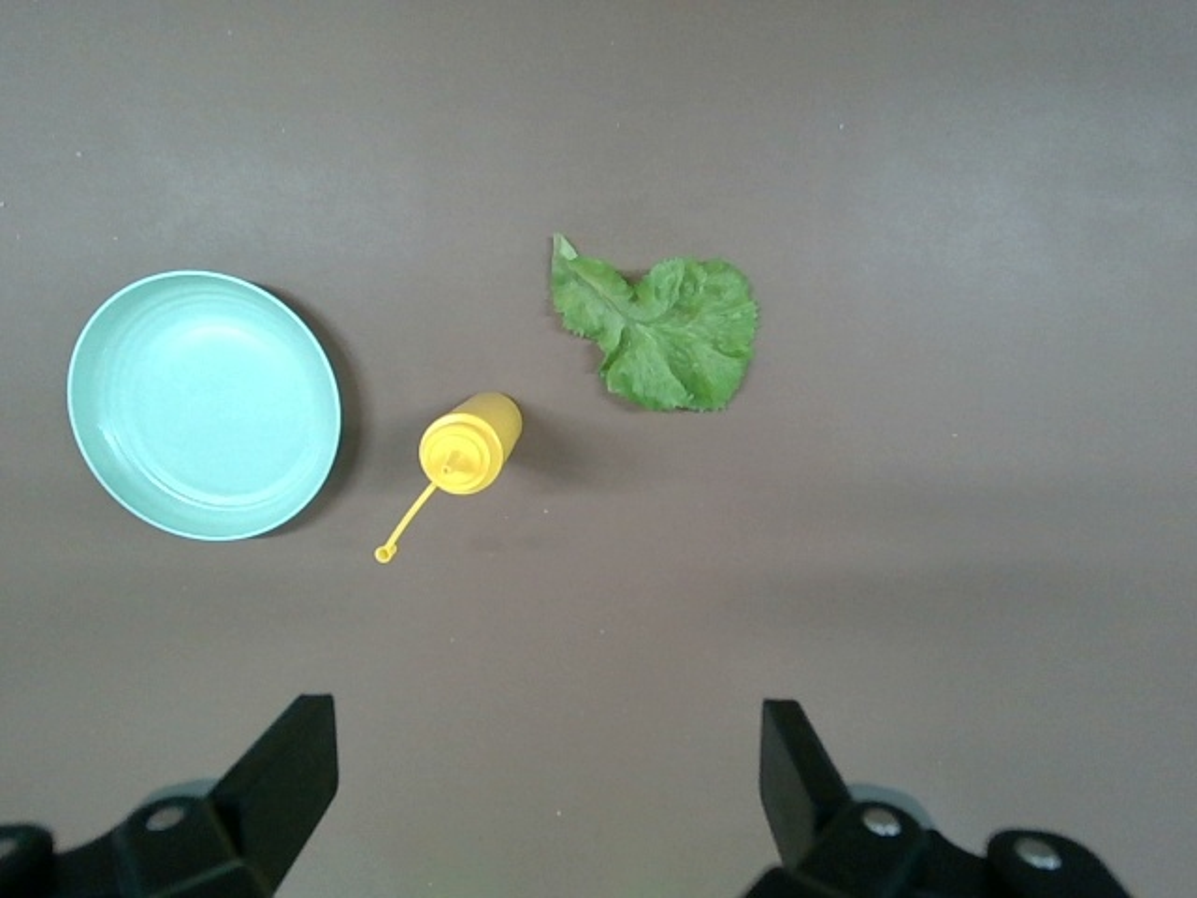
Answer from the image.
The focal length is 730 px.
Across the image, toward the mint-green plate at (201,391), which way does the green lettuce leaf need to go? Left or right?
left

Based on the photo, is the mint-green plate at (201,391) narrow enough to grip with fingers that open to 40 centimeters? True or false?
True

Which direction, right or left, gets the yellow squeeze bottle over to the mint-green plate at (201,391)?
left

